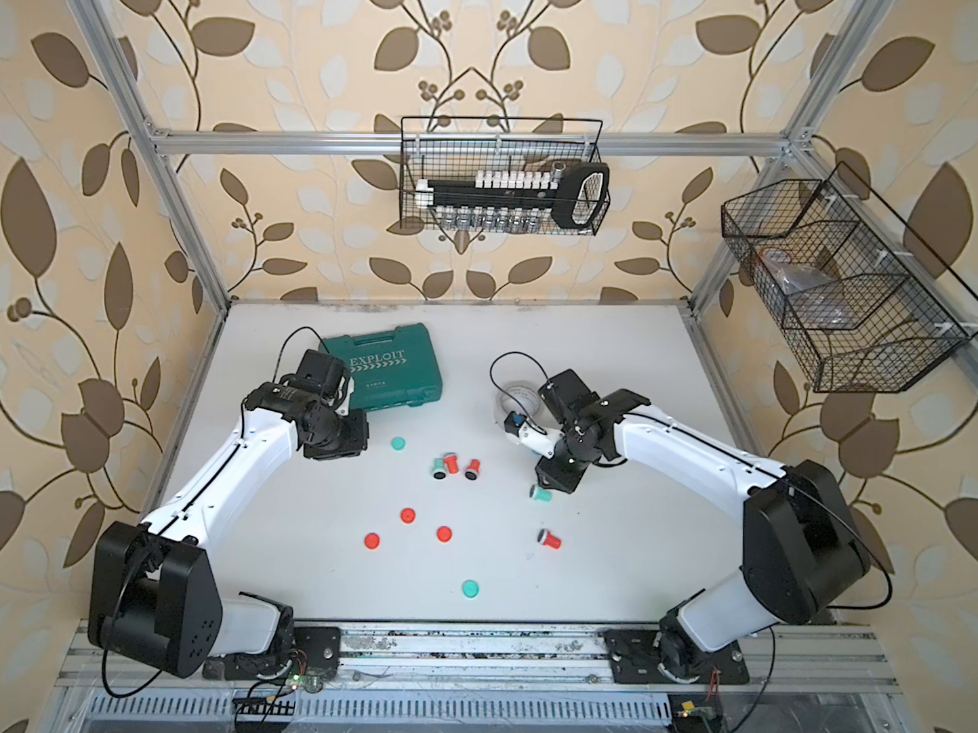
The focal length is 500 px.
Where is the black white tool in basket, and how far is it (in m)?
(577, 196), 0.850 m
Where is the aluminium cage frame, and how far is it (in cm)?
(785, 145), 91.8 cm
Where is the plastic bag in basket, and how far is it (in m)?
(816, 299), 0.715 m
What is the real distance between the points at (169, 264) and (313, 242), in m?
0.301
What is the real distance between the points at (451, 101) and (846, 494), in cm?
95.2
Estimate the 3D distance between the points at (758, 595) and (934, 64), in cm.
76.5
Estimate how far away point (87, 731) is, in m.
0.709
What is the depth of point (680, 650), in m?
0.653
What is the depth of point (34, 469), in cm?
66.3
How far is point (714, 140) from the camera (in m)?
0.919
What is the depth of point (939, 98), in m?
0.687
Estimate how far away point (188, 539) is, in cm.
43.3
